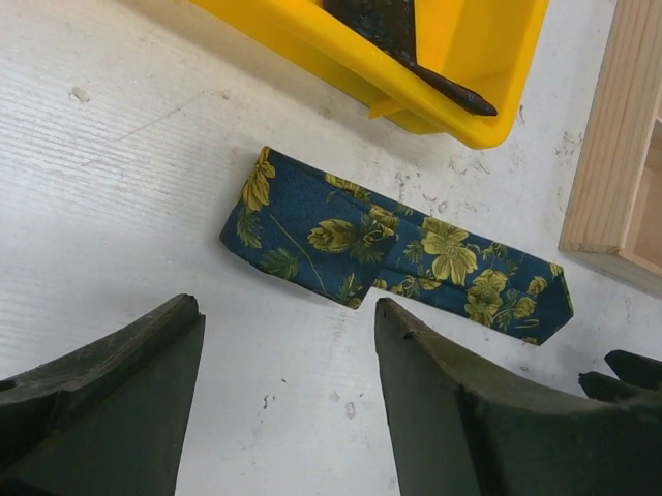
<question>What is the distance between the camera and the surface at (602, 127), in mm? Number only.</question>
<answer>392</answer>
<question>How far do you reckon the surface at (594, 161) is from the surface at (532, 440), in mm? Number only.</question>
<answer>407</answer>
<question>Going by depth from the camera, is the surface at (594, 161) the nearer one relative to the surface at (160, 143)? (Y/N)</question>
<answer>N.</answer>
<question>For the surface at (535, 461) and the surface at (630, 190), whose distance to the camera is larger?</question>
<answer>surface at (630, 190)</answer>
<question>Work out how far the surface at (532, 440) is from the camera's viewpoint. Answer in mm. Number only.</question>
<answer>48</answer>
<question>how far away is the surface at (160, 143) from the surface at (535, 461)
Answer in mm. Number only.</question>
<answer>218</answer>
